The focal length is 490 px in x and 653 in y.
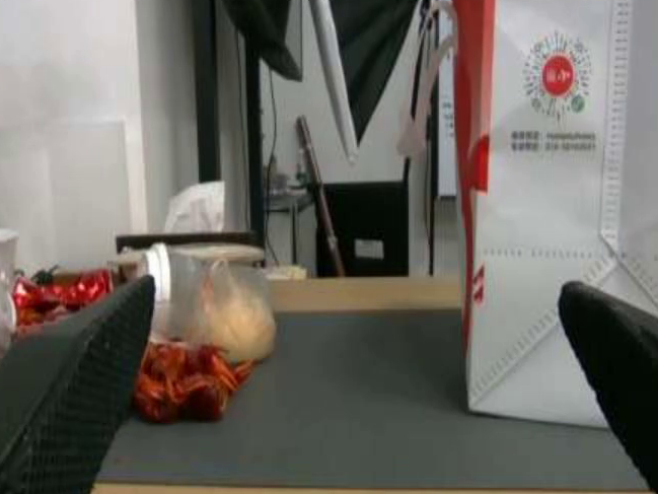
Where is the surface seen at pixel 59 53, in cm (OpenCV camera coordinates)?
(-49.3, -26.5, 88.6)

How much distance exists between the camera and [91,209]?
859mm

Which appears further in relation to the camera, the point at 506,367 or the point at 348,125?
the point at 348,125

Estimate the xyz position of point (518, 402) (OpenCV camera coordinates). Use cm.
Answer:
(13.3, 8.2, 34.4)

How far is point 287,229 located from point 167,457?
1.64 meters

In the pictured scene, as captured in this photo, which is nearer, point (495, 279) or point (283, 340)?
point (495, 279)

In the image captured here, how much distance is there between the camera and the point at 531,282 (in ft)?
1.12

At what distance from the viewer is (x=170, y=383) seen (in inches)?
14.51

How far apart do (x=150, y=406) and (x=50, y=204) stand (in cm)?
69.0

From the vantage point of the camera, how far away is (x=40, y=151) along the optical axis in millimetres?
901

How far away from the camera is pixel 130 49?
0.88m

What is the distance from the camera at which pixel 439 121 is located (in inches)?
102.41

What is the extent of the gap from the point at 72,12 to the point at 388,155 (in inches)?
82.76

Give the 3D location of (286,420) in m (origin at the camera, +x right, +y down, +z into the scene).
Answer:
(-0.031, 0.095, 0.352)

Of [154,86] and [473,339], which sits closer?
[473,339]

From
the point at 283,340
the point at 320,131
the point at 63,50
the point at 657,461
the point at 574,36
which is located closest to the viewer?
the point at 657,461

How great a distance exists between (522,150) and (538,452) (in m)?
0.15

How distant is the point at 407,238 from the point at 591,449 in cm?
254.3

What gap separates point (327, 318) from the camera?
2.012 ft

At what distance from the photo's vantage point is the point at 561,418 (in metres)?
0.34

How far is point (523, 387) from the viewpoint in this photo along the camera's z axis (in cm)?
34.3

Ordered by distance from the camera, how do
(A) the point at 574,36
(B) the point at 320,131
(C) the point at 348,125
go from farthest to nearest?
(B) the point at 320,131
(C) the point at 348,125
(A) the point at 574,36

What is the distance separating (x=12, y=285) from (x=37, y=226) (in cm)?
34.9
